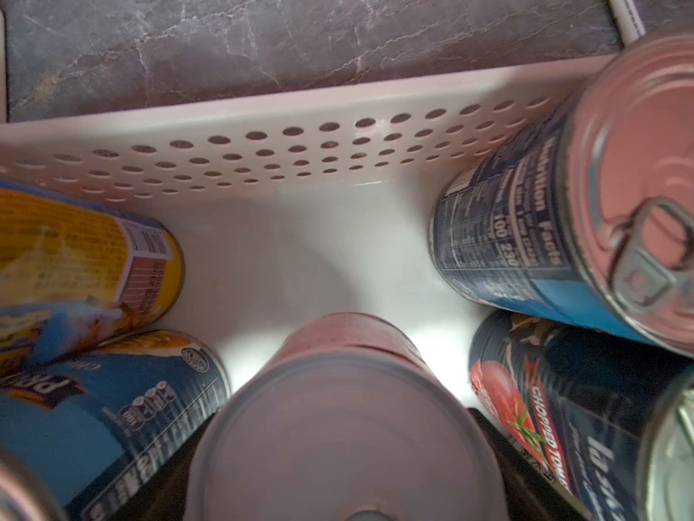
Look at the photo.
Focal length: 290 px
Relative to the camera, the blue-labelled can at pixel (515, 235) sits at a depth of 10cm.
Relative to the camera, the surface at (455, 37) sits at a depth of 19cm.
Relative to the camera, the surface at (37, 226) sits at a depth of 9cm.
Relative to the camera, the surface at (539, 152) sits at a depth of 9cm.
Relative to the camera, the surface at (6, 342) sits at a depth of 9cm.
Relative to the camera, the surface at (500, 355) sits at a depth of 16cm.
